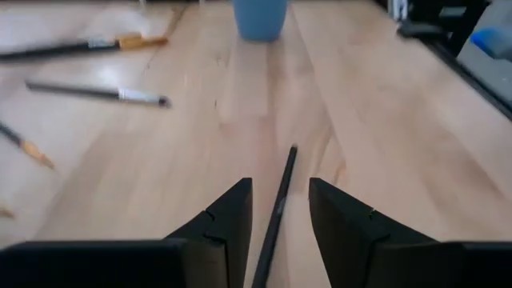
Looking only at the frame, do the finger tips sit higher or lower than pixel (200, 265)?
higher

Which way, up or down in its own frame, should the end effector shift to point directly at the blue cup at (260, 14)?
up

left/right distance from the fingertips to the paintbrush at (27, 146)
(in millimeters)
left: 184 mm

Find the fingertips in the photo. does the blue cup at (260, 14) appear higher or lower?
higher

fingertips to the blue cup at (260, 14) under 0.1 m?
no

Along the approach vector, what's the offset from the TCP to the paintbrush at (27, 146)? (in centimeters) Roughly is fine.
roughly 8 cm

